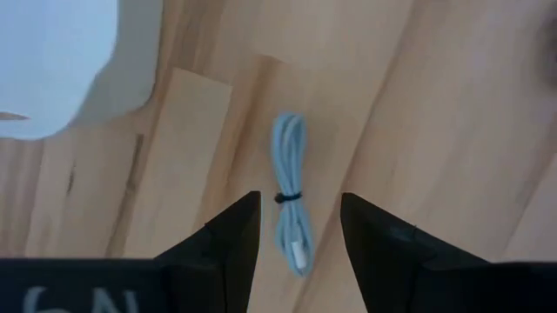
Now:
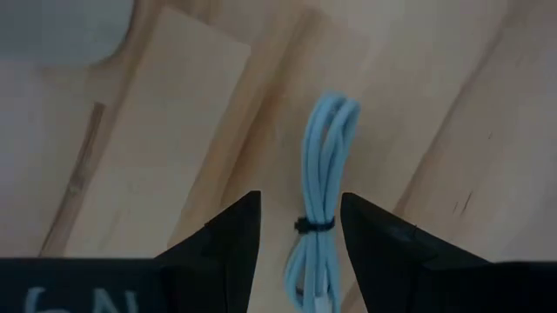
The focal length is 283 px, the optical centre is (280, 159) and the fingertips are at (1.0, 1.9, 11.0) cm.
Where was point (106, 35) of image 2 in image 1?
[141, 92]
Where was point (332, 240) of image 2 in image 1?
[300, 206]
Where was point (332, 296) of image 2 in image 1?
[307, 247]
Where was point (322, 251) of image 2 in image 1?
[294, 215]
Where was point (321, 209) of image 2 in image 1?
[289, 186]
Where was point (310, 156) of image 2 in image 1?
[275, 152]
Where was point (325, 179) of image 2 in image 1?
[288, 166]
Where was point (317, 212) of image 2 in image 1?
[287, 188]
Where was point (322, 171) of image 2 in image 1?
[286, 163]
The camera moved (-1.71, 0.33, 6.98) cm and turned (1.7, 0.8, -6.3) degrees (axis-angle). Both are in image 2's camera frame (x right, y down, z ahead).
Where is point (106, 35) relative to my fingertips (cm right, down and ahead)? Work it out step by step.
Match in image 1: (141, 92)
Lens distortion: small
Corrected for the turn = (141, 92) rotated by (-1.7, -0.8, 6.3) degrees = (145, 85)
Disparity in y = 85 - 35 = 50 px
Pixels from centre = 85 - 159 = -74 px
Depth = (focal length * move down - pixels from centre * move ahead) / disparity = (283 * 0.33 - (-74) * 6.98) / 50 = (93.39 - (-516.52)) / 50 = 609.91 / 50 = 12.2 cm
Right of the camera = (x - centre x) * depth / focal length = (106 - 280) * 12.2 / 283 = -7.5 cm
Down from the camera = (y - centre y) * depth / focal length = (35 - 159) * 12.2 / 283 = -5.3 cm
Offset = (right, down, depth) - fingertips = (-7.5, -5.3, 12.2) - (1.0, 1.9, 11.0) = (-8.5, -7.2, 1.2) cm
Between the fingers? no
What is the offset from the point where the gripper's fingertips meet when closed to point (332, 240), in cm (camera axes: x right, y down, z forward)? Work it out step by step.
Match in image 1: (300, 206)
Lens distortion: small
Corrected for the turn = (300, 206) rotated by (-1.7, -0.8, 6.3) degrees = (290, 216)
Disparity in x = 290 - 332 = -42 px
Pixels from centre = 290 - 280 = 10 px
Depth = (focal length * move right - pixels from centre * move ahead) / disparity = (283 * (-1.71) - 10 * 6.98) / (-42) = (-483.93 - 69.8) / (-42) = -553.73 / (-42) = 13.2 cm
Right of the camera = (x - centre x) * depth / focal length = (332 - 280) * 13.2 / 283 = 2.4 cm
Down from the camera = (y - centre y) * depth / focal length = (240 - 159) * 13.2 / 283 = 3.8 cm
Offset = (right, down, depth) - fingertips = (2.4, 3.8, 13.2) - (1.0, 1.9, 11.0) = (1.4, 1.9, 2.2) cm
Between the fingers? no
